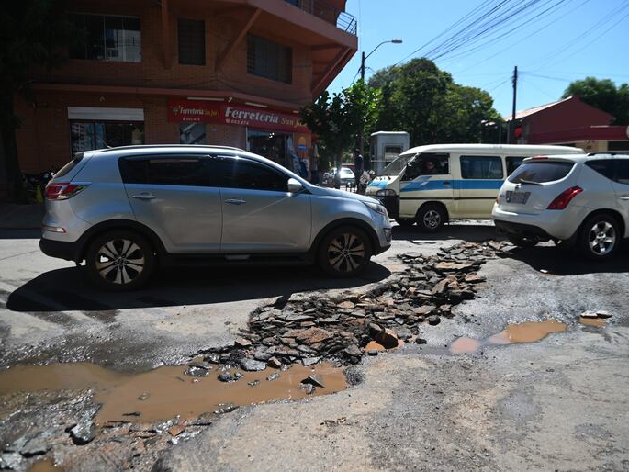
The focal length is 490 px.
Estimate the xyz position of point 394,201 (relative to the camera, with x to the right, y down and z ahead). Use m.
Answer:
(1.84, -0.79, 11.31)

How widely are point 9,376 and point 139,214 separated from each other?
250 cm

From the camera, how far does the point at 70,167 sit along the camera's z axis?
5959 mm

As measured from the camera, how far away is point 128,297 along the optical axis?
5730 mm

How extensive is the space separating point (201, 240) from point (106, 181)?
51.9 inches

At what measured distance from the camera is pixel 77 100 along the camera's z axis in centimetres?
1682

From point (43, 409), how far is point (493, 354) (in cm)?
349

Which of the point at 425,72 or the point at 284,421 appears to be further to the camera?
the point at 425,72

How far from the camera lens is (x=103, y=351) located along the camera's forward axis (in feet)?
13.8

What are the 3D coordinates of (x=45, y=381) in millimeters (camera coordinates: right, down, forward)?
(-1984, 1073, 3646)

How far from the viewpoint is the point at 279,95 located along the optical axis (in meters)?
20.6

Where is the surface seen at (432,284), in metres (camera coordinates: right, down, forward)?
(1.51, 0.62, 6.26)

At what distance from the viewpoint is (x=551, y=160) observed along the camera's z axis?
7.80 meters

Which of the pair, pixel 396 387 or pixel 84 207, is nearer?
pixel 396 387

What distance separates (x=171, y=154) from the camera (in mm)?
6151

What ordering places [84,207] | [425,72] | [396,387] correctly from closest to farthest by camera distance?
[396,387] → [84,207] → [425,72]

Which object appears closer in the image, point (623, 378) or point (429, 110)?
point (623, 378)

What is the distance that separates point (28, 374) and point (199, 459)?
75.2 inches

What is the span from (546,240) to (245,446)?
6.32m

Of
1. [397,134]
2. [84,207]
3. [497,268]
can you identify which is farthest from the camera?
[397,134]

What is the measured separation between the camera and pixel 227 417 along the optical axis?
315 cm

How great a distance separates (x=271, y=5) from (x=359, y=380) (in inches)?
644

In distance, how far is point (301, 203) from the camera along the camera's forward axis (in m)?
6.39
